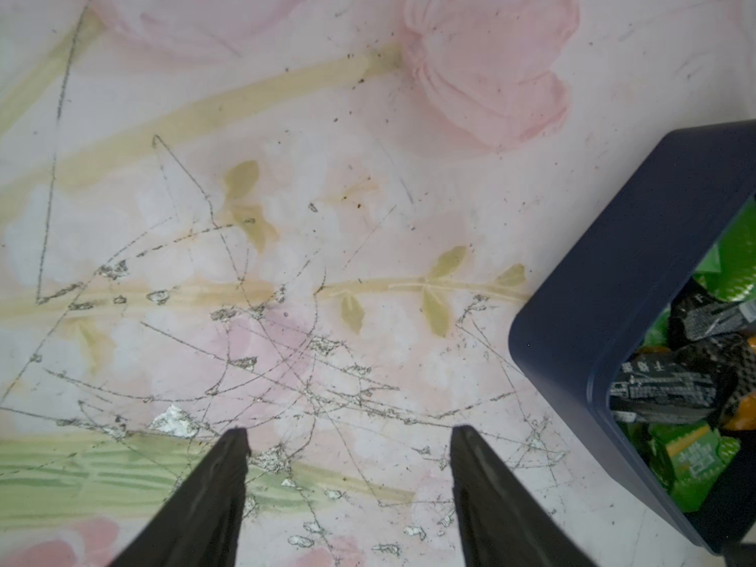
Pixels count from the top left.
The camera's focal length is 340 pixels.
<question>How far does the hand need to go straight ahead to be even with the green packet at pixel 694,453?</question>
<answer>7.5 cm</answer>
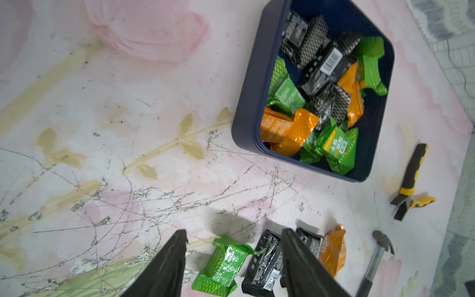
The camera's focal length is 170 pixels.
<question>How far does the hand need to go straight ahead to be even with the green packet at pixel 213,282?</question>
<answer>4.1 cm</answer>
